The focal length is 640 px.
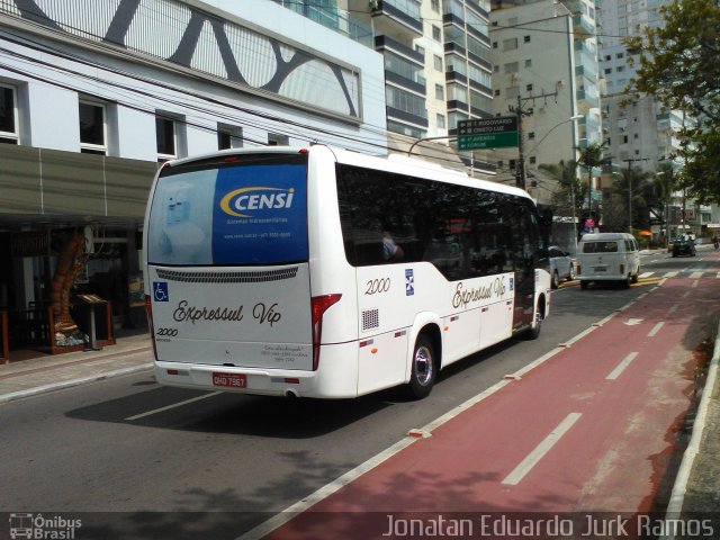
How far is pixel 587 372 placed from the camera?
9.69 metres

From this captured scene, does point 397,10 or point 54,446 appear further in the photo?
point 397,10

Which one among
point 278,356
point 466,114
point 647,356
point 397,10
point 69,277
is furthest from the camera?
point 466,114

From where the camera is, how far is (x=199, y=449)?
257 inches

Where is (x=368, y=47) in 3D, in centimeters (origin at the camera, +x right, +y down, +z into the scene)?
(38, -995, 2873)

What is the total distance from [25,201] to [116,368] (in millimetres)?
3581

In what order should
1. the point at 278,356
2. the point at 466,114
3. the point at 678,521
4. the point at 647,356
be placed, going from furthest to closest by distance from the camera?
the point at 466,114 > the point at 647,356 > the point at 278,356 > the point at 678,521

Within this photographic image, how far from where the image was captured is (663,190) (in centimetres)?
7675

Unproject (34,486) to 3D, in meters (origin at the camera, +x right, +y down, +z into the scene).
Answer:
(-2.87, 1.91, 5.66)

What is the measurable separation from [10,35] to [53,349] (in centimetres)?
741

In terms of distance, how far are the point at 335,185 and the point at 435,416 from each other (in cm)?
296

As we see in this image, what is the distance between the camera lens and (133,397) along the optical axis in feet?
31.0

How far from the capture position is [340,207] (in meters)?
6.72

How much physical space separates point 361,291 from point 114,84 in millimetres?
12597

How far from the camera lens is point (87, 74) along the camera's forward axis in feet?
54.6

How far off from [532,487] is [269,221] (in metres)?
3.59

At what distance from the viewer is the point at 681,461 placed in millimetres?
5668

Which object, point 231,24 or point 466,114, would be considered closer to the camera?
point 231,24

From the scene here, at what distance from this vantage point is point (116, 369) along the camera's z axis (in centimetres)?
1212

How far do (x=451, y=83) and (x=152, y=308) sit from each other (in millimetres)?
58574

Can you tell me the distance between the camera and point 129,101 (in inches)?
703

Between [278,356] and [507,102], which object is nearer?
[278,356]

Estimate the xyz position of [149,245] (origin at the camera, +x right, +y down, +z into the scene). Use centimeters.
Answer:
(-248, -28, 754)
